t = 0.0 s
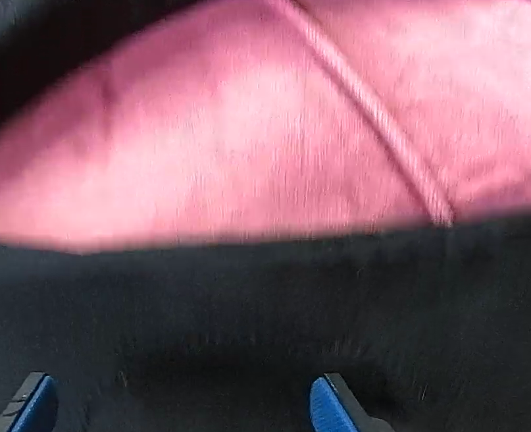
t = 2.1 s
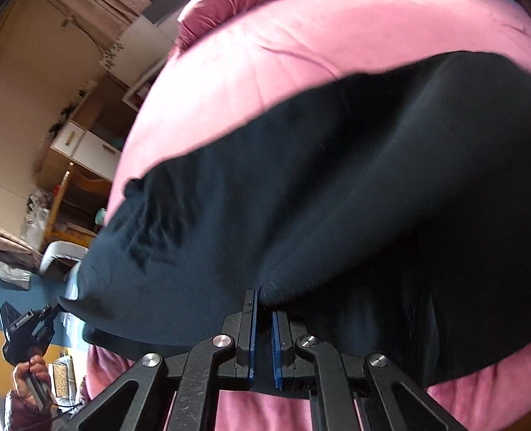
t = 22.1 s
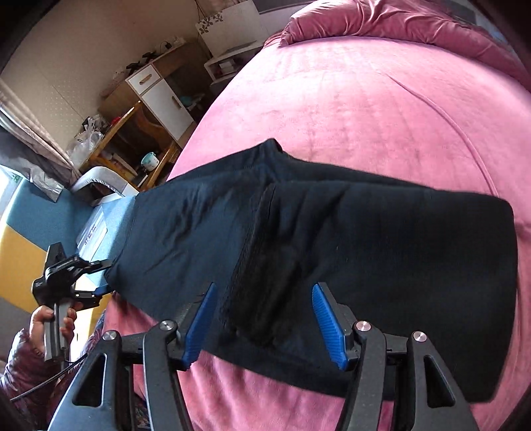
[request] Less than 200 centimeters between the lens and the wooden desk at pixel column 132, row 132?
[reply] yes
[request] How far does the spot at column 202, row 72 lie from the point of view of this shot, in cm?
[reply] approx. 149.7 centimeters
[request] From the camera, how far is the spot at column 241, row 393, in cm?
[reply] approx. 16.5 centimeters
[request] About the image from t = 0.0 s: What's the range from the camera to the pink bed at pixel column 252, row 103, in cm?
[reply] approx. 18.5 centimeters
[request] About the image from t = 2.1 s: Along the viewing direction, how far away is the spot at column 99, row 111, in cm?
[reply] approx. 149.3 centimeters
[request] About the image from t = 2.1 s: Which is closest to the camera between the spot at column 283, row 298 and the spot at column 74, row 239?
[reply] the spot at column 283, row 298
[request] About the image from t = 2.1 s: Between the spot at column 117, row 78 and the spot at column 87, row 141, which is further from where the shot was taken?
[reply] the spot at column 117, row 78
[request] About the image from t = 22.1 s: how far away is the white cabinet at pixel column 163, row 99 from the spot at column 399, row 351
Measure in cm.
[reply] approx. 166.1 centimeters
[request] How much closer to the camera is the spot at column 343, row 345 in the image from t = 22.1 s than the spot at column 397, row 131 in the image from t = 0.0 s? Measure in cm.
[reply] 10.4 centimeters
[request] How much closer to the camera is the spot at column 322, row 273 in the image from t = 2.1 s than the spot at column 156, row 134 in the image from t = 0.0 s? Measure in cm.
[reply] 6.8 centimeters
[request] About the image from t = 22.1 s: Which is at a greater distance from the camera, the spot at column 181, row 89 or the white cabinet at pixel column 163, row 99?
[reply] the spot at column 181, row 89
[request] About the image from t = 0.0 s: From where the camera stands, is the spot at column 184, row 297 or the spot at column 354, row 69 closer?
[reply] the spot at column 184, row 297
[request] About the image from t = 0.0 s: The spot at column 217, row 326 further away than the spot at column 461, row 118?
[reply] no
